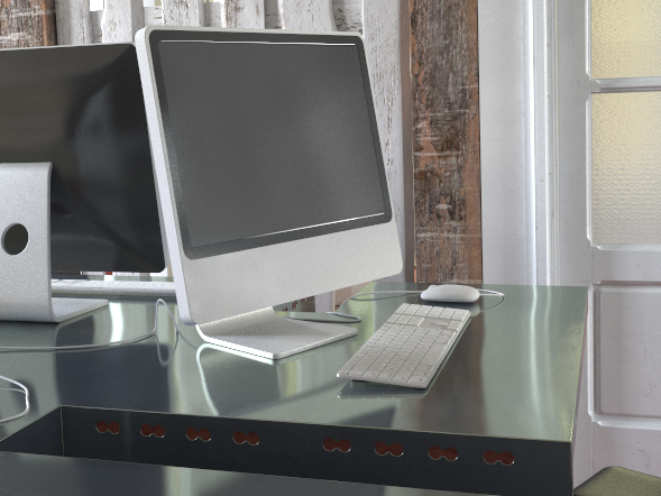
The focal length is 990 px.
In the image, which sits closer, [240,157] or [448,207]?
[240,157]

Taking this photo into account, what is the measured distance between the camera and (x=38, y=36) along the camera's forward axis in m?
2.93

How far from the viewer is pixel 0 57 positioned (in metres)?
1.73

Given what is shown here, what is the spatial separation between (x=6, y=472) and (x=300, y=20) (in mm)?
1944

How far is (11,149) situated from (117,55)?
27cm

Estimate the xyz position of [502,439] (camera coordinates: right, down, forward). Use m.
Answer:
(0.19, 0.21, 1.11)

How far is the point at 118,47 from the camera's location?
1.67 meters

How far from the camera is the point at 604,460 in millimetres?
2726

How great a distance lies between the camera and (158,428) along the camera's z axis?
4.04 ft

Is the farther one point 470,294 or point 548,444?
point 470,294

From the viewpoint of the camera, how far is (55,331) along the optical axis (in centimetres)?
166

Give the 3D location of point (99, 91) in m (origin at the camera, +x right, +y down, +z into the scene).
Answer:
(-0.40, -0.27, 1.69)

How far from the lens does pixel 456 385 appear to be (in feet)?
4.29

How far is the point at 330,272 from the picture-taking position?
1568mm

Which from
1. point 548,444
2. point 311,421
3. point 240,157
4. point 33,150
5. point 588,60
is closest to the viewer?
point 548,444

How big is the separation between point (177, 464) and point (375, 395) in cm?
26

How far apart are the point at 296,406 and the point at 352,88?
0.63 m

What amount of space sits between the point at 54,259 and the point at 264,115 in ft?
1.92

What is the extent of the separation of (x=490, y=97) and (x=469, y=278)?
0.49 meters

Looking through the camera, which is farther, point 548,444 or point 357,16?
point 357,16

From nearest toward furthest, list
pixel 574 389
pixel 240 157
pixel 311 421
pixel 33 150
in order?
pixel 311 421, pixel 574 389, pixel 240 157, pixel 33 150

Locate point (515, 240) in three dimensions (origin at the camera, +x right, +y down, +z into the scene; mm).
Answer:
(486, -21, 2649)

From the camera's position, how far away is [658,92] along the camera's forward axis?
2.56 metres
